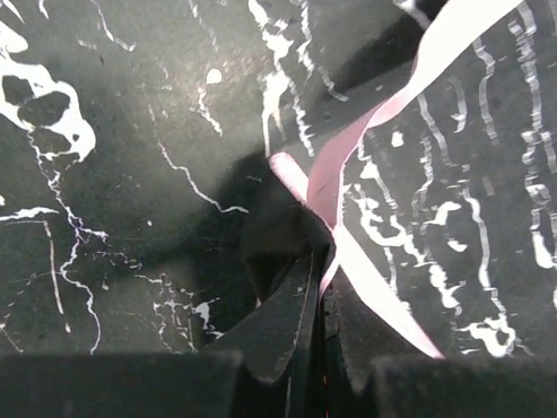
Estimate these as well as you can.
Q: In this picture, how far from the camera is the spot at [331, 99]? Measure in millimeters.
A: approximately 216 millimeters
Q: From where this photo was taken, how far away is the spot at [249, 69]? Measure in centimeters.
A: approximately 20.3 centimeters
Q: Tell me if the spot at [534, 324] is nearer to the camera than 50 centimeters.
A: yes
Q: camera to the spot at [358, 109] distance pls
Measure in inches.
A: approximately 8.7 inches
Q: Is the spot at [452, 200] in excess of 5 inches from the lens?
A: yes
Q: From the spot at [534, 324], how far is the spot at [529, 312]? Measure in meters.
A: approximately 0.010 meters
